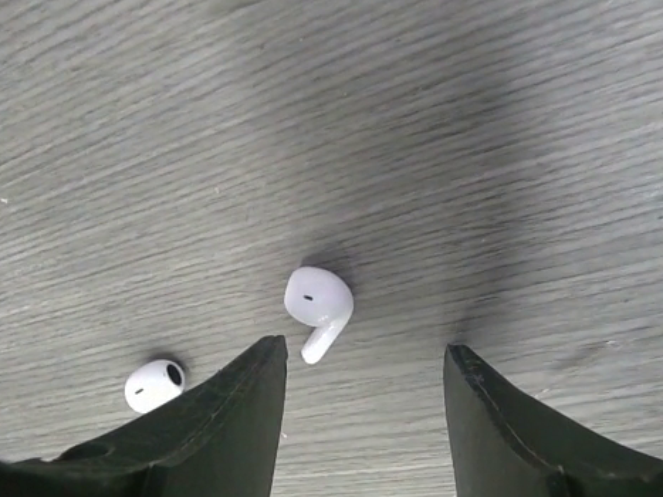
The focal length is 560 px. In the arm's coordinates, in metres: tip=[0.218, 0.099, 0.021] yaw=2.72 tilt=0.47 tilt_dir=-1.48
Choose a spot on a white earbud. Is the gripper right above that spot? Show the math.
White earbud: at (318, 296)
Going straight down, the gripper lands at: (370, 341)
Error right in the image ≈ -0.011 m
Error up in the image ≈ 0.018 m
Image right, in the arm's axes = (cos(yaw), sin(yaw)) = (cos(2.72), sin(2.72)) = (-0.912, 0.409)
Image up, in the arm's axes = (-sin(yaw), cos(yaw)) = (-0.409, -0.912)
Move = error right × image right + error up × image up = -0.011 × (-0.912, 0.409) + 0.018 × (-0.409, -0.912) = (0.003, -0.021) m
Target = tip + move = (0.218, 0.099) + (0.003, -0.021) = (0.221, 0.078) m
Length of the move = √(0.003² + (-0.021)²) = 0.021 m
Lined up (within 0.02 m)? 0.021 ≥ 0.02, so no
